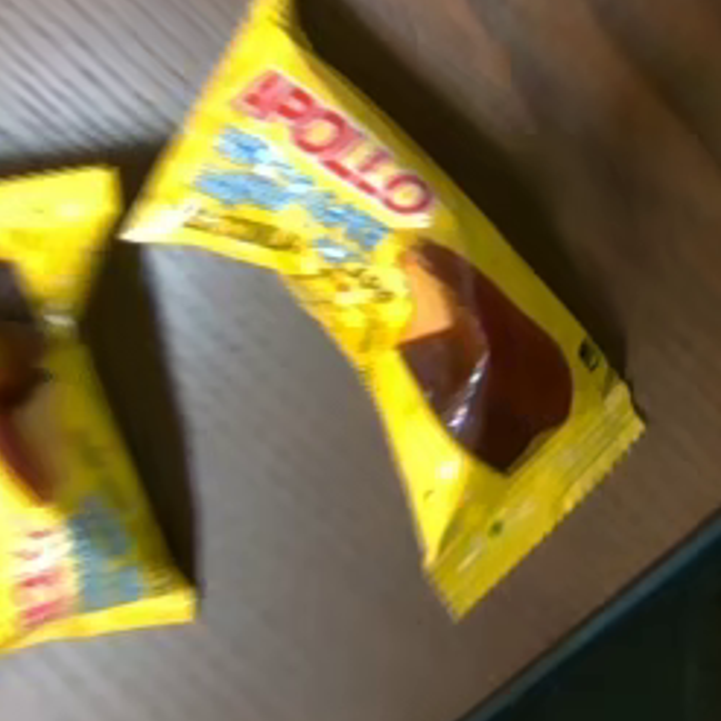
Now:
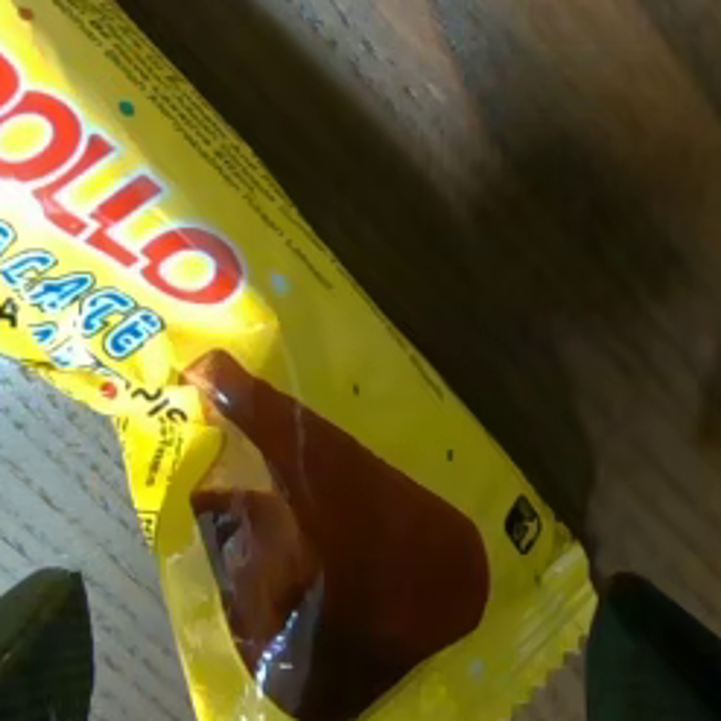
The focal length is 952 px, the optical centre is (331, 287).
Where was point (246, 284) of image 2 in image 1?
[436, 200]
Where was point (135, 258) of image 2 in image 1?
[378, 191]
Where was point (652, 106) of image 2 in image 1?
[634, 107]
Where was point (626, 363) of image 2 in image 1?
[638, 261]
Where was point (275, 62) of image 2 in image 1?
[422, 102]
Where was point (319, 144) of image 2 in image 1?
[449, 146]
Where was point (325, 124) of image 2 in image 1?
[452, 134]
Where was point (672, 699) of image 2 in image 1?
on the gripper
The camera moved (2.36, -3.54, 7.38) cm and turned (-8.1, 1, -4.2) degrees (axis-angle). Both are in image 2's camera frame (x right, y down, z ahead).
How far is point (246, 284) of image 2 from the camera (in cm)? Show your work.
Match in image 1: (436, 200)
Lens distortion: small
Without the rotation = (436, 200) rotated by (8.1, -1, 4.2) degrees = (433, 70)
Shift in y = 70 − 284 = -214 px
Pixels from centre = 70 − 287 = -217 px
Depth = (focal length × move down − pixels from centre × move ahead) / shift = (952 × (-3.54) − (-217) × 7.38) / (-214) = (-3370.08 − (-1601.46)) / (-214) = -1768.62 / (-214) = 8.3 cm
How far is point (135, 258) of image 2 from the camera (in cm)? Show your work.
Match in image 1: (378, 191)
Lens distortion: small
Without the rotation = (378, 191) rotated by (8.1, -1, 4.2) degrees = (374, 56)
Shift in x = 374 − 135 = 239 px
Pixels from centre = 374 − 331 = 43 px
Depth = (focal length × move right − pixels from centre × move ahead) / shift = (952 × 2.36 − 43 × 7.38) / 239 = (2246.72 − 317.34) / 239 = 1929.38 / 239 = 8.1 cm
